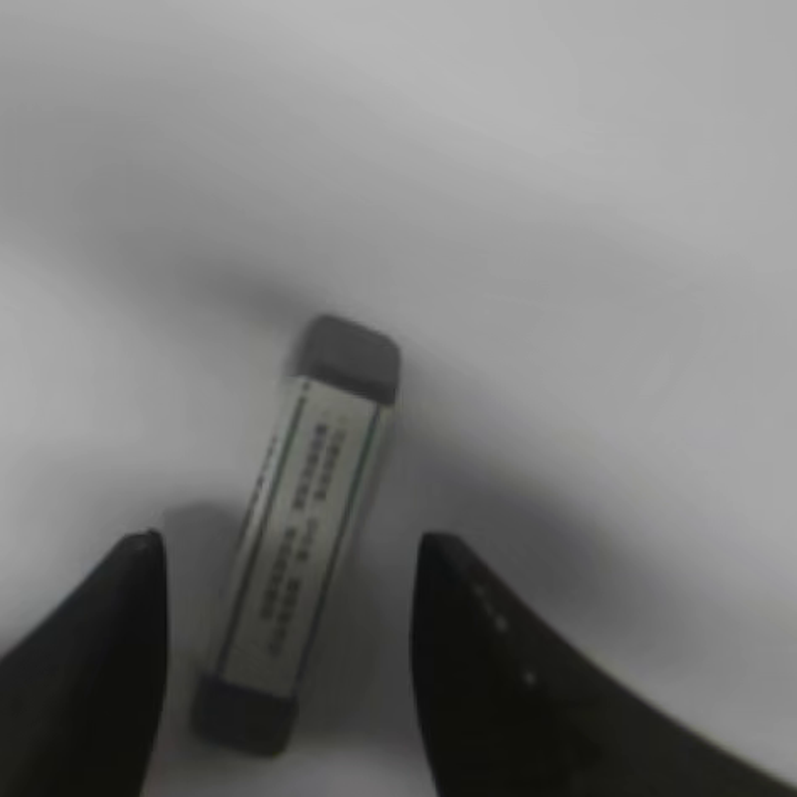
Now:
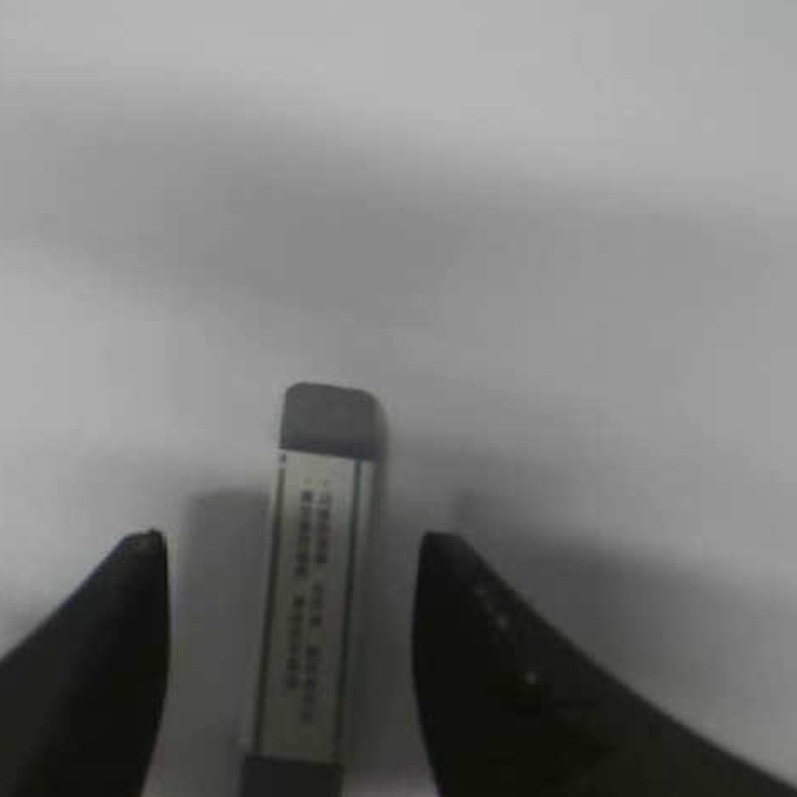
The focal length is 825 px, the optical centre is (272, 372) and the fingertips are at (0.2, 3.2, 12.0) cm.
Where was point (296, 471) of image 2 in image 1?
[316, 403]
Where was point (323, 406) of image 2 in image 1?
[350, 342]
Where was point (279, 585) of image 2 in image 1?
[273, 516]
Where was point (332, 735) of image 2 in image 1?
[295, 672]
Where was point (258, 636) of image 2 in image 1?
[241, 560]
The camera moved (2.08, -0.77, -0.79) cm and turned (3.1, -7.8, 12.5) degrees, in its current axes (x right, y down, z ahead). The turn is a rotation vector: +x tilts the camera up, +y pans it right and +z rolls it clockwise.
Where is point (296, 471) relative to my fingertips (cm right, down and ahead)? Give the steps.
In image 1: (316, 403)
Lens distortion: small
With the camera's turn undone = (316, 403) rotated by (-3.1, 7.8, -12.5) degrees = (440, 426)
Shift in x = 440 - 296 = 144 px
Pixels from centre = 440 - 272 = 168 px
Depth = (focal length · move right - pixels from centre · move ahead) / shift = (825 · 2.08 - 168 · (-0.79)) / 144 = (1716 - (-132.72)) / 144 = 1848.72 / 144 = 12.8 cm
Right of the camera = (x - centre x) · depth / focal length = (296 - 272) · 12.8 / 825 = 0.4 cm
Down from the camera = (y - centre y) · depth / focal length = (471 - 372) · 12.8 / 825 = 1.5 cm
From the fingertips = (right, down, depth) - fingertips = (0.4, 1.5, 12.8) - (0.2, 3.2, 12.0) = (0.2, -1.7, 0.8) cm
If I closed now, would that point be between the fingertips? maybe
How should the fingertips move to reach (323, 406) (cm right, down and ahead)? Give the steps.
In image 1: (350, 342)
Lens distortion: small
With the camera's turn undone = (350, 342) rotated by (-3.1, 7.8, -12.5) degrees = (461, 357)
Shift in x = 461 - 323 = 138 px
Pixels from centre = 461 - 272 = 189 px
Depth = (focal length · move right - pixels from centre · move ahead) / shift = (825 · 2.08 - 189 · (-0.79)) / 138 = (1716 - (-149.31)) / 138 = 1865.31 / 138 = 13.5 cm
Right of the camera = (x - centre x) · depth / focal length = (323 - 272) · 13.5 / 825 = 0.8 cm
Down from the camera = (y - centre y) · depth / focal length = (406 - 372) · 13.5 / 825 = 0.6 cm
From the fingertips = (right, down, depth) - fingertips = (0.8, 0.6, 13.5) - (0.2, 3.2, 12.0) = (0.6, -2.6, 1.5) cm
If I closed now, would that point be between the fingertips? no
